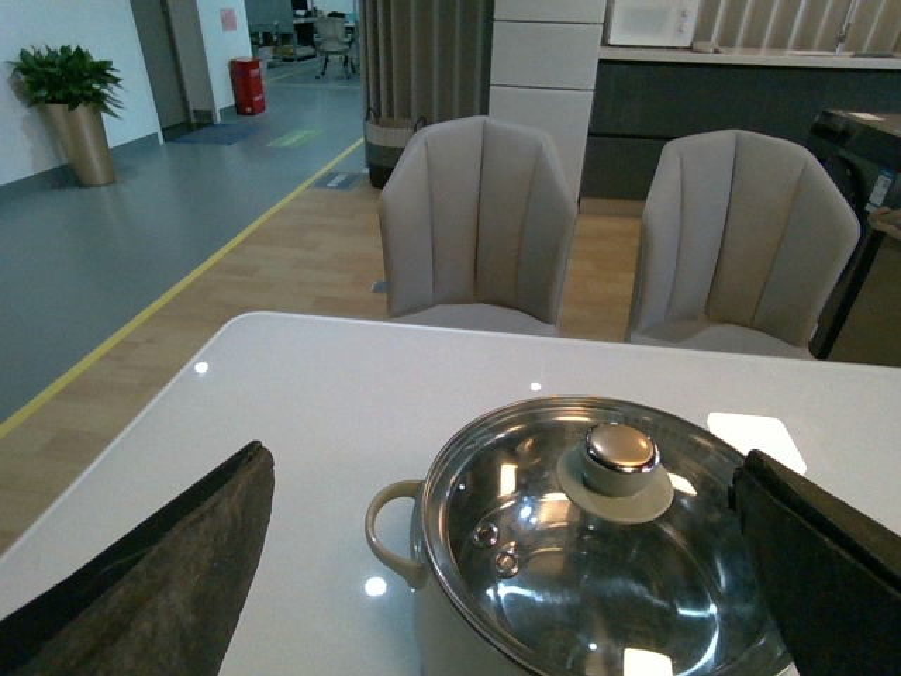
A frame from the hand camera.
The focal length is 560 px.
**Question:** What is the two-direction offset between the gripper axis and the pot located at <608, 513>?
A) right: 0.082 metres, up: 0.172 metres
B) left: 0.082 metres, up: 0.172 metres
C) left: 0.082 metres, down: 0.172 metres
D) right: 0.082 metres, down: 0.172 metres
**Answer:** D

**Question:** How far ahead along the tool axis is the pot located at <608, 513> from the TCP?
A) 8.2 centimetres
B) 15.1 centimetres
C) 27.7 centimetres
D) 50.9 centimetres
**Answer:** B

